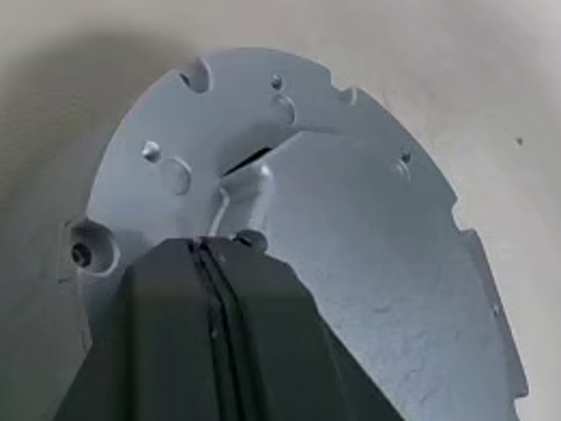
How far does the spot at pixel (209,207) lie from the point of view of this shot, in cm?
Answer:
~11.8 cm
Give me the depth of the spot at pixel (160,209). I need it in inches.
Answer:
~4.4 in
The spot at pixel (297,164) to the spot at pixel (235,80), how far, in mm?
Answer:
~16 mm
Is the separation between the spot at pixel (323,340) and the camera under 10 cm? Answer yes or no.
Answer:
yes
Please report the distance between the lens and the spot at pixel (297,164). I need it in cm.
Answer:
~12.7 cm
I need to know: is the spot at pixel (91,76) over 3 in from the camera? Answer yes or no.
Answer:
yes
